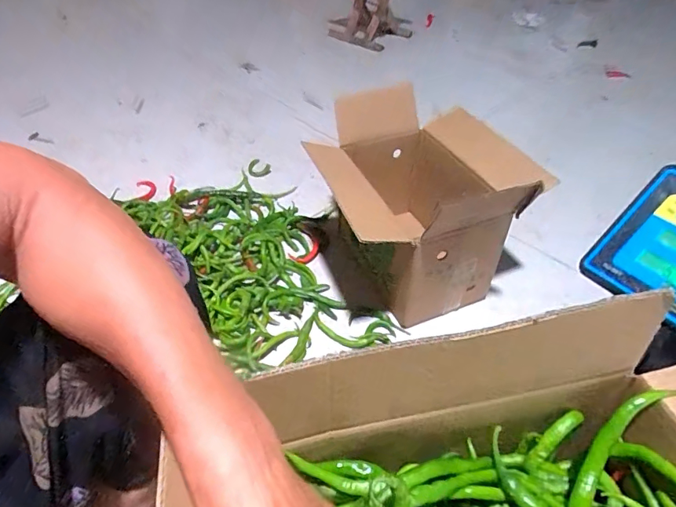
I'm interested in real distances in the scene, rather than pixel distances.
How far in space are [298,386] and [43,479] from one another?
195mm

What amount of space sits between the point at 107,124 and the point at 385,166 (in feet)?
3.43

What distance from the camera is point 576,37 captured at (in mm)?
1883

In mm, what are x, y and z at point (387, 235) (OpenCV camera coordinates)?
(72, -27, 693)

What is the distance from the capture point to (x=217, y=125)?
54.53 inches

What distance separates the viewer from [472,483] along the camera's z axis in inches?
15.57

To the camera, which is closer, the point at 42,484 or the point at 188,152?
the point at 42,484

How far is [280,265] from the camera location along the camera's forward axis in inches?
37.29

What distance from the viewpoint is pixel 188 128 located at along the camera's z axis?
1380 mm

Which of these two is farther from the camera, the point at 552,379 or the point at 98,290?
the point at 552,379

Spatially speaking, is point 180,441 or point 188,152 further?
point 188,152

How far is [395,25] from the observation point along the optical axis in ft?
5.86

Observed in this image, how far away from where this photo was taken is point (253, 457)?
0.24 meters

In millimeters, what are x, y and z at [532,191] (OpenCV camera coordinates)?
(291, -93, 722)

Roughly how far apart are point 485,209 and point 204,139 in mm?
911

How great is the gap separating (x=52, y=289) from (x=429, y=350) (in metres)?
0.25

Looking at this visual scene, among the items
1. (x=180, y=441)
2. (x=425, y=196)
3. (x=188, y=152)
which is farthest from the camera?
(x=188, y=152)

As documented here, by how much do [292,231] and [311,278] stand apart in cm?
13.1

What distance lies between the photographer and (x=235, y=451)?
241 mm

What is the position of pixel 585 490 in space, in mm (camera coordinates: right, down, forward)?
(199, 192, 391)

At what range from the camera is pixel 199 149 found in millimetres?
1308

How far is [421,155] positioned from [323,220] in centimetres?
27.0

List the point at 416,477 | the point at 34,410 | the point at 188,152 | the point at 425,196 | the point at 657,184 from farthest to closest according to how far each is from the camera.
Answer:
the point at 188,152 > the point at 425,196 > the point at 657,184 > the point at 416,477 > the point at 34,410
